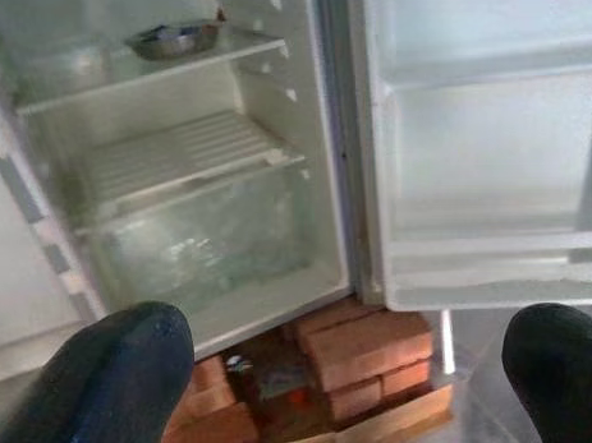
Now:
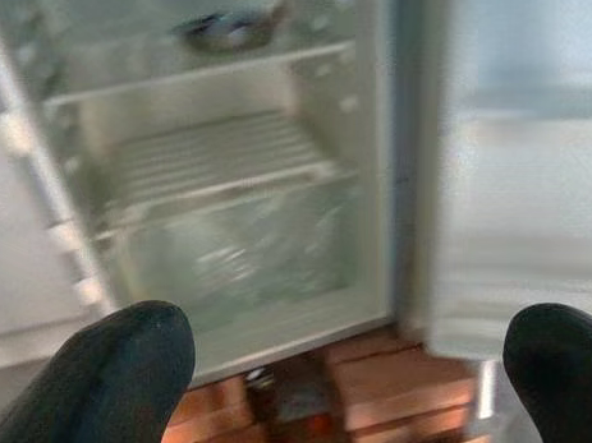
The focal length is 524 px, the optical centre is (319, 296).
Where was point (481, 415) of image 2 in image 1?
[446, 370]
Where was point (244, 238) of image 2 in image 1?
[210, 226]
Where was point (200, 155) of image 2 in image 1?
[161, 154]
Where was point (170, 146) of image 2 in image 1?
[132, 149]
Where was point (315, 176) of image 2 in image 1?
[268, 163]
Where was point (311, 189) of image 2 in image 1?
[265, 176]
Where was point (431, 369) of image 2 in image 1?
[393, 328]
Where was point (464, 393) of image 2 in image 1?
[425, 347]
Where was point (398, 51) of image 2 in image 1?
[327, 41]
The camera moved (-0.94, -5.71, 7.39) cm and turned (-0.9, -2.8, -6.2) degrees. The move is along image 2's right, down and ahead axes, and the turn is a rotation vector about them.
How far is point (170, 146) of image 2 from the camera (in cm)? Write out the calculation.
Match in image 1: (132, 149)
Lens distortion: small
With the camera's turn undone = (132, 149) rotated by (0.9, 2.8, 6.2) degrees = (177, 125)
Disparity in y = 125 - 146 = -21 px
Pixels from centre = 125 - 296 = -171 px
Depth = (focal length * move down - pixels from centre * move ahead) / disparity = (524 * (-5.71) - (-171) * 7.39) / (-21) = (-2992.04 - (-1263.69)) / (-21) = -1728.35 / (-21) = 82.3 cm
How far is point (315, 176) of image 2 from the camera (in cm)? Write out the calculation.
Match in image 1: (268, 163)
Lens distortion: small
With the camera's turn undone = (268, 163) rotated by (0.9, 2.8, 6.2) degrees = (309, 151)
Disparity in y = 151 - 176 = -25 px
Pixels from centre = 151 - 296 = -145 px
Depth = (focal length * move down - pixels from centre * move ahead) / disparity = (524 * (-5.71) - (-145) * 7.39) / (-25) = (-2992.04 - (-1071.55)) / (-25) = -1920.49 / (-25) = 76.8 cm
